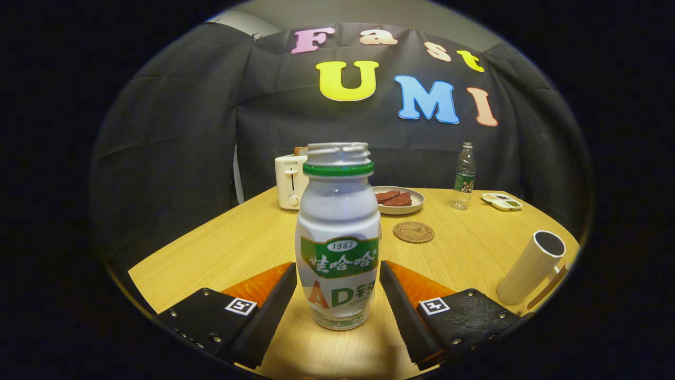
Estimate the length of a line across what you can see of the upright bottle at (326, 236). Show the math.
Actual size ≈ 5.3 cm
Endpoints: (295, 236), (380, 236)
Size in the image = 380 − 295 = 85 px
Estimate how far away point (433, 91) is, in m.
0.61
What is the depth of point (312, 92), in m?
0.68
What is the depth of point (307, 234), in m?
0.10
